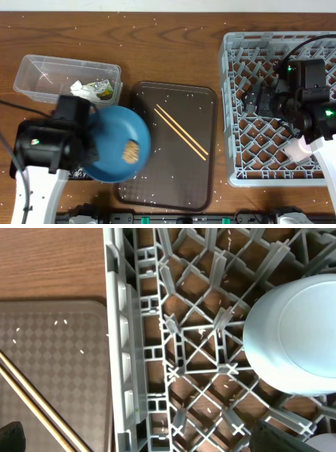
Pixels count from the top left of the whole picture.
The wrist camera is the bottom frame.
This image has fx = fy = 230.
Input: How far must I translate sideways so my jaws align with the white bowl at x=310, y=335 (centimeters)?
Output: 14.1 cm to the right to line up with the white bowl at x=310, y=335.
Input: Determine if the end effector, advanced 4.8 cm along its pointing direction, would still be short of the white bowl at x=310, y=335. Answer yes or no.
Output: yes
